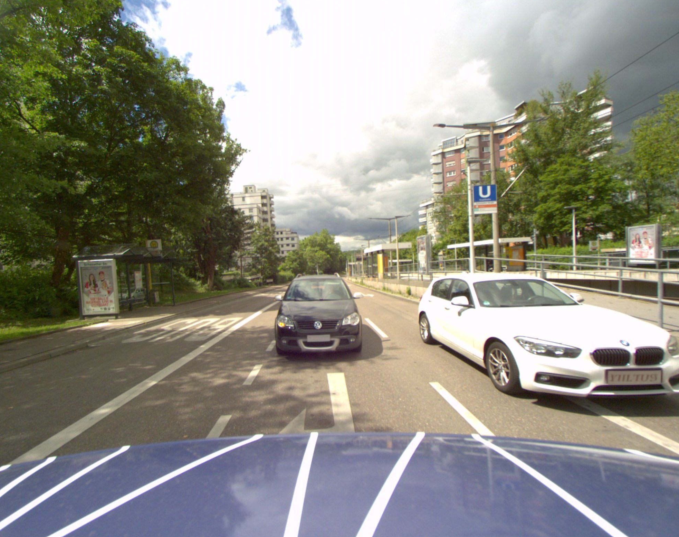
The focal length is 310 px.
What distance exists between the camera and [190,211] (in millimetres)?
15979

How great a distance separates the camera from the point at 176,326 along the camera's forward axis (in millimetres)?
10409

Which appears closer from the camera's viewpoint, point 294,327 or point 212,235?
point 294,327

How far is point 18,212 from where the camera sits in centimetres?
730

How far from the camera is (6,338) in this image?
8236mm

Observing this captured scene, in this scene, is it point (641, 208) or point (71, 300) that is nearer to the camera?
point (71, 300)

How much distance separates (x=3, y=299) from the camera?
38.8ft

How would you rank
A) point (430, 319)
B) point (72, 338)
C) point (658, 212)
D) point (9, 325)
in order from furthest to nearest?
point (658, 212) → point (9, 325) → point (72, 338) → point (430, 319)

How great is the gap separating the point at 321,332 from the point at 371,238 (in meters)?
74.0

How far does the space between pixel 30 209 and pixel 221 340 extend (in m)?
10.1

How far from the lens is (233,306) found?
16.5 metres

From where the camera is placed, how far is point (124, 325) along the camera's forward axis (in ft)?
33.2

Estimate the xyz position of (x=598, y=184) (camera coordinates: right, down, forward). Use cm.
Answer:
(3017, -983, 3991)

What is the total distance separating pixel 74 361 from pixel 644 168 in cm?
3764

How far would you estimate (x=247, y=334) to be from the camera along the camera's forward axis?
339 inches

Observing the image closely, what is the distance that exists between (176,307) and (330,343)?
13.2 metres

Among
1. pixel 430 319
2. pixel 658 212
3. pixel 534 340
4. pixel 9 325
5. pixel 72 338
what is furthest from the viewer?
pixel 658 212

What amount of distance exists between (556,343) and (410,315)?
7.96 m

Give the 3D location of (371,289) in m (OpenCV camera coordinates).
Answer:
(2.71, 1.94, 28.20)

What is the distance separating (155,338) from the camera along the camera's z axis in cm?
852

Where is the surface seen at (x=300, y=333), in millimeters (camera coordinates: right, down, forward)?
(-683, 1109, 5301)

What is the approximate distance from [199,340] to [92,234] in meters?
12.9

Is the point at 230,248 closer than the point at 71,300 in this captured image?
No
